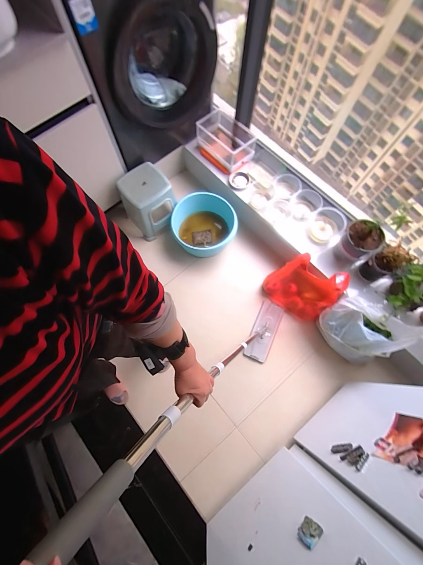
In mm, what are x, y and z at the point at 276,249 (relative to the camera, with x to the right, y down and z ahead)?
(393, -196, 1533)

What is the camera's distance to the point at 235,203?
1561 mm

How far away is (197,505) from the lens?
1.053 m

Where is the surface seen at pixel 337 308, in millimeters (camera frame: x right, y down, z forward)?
(589, 128, 1190)

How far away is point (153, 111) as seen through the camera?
4.986 feet

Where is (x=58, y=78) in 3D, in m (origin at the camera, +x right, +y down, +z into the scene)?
(-0.601, -0.792, 0.954)

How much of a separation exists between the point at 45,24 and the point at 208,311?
134.1 cm

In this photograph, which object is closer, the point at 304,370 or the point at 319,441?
the point at 319,441

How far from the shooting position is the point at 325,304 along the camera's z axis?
1279 mm

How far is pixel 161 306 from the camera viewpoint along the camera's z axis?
1.251ft

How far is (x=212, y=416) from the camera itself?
1212mm

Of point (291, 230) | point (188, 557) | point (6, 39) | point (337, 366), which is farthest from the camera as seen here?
point (291, 230)

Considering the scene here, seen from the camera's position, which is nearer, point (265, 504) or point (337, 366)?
point (265, 504)

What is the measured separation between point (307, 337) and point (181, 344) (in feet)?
3.703

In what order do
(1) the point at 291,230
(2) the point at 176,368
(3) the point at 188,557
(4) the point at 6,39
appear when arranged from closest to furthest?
1. (2) the point at 176,368
2. (4) the point at 6,39
3. (3) the point at 188,557
4. (1) the point at 291,230

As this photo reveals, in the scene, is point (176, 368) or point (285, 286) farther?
point (285, 286)

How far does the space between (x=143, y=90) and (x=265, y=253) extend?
41.38 inches

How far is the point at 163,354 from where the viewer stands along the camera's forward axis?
1.472 feet

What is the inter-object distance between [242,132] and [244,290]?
3.212ft

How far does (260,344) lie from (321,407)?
406 millimetres

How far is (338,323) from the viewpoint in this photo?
1197mm

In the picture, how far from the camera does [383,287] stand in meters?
1.299

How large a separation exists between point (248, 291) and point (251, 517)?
1051 mm
